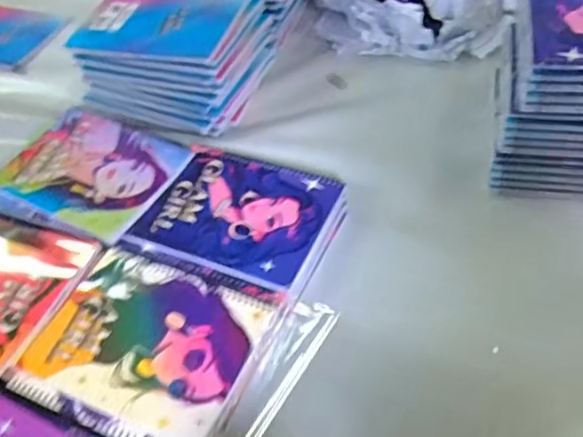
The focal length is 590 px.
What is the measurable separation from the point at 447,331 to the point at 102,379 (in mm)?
321

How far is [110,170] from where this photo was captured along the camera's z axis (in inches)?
26.85

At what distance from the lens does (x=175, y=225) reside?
0.632 m

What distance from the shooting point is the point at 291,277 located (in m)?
0.572

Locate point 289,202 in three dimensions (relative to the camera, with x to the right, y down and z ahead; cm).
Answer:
(-0.2, -1.7, 62.9)

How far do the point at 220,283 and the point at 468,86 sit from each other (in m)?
0.422

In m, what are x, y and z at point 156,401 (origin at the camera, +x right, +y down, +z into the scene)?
(-0.113, 0.154, 0.501)

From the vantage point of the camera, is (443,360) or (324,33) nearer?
(443,360)

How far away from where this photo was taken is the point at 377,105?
0.765m

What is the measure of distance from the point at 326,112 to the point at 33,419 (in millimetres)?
482

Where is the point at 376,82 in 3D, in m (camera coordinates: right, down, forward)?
(0.114, -0.183, 0.791)

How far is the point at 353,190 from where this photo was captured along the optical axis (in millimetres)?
655

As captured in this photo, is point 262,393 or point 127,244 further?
point 127,244

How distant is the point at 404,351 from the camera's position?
559 mm

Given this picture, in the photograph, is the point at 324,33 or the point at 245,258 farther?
the point at 324,33

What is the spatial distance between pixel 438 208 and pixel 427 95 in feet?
0.624

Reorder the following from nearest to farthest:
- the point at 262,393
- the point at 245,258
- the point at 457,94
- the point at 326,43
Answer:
the point at 262,393
the point at 245,258
the point at 457,94
the point at 326,43

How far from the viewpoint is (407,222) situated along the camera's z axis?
2.091 feet

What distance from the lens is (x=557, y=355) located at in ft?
1.749

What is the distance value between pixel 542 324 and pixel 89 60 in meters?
0.598

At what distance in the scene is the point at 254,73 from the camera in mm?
768

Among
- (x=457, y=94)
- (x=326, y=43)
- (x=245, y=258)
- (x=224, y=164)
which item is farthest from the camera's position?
(x=326, y=43)

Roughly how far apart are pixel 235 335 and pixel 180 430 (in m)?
0.094
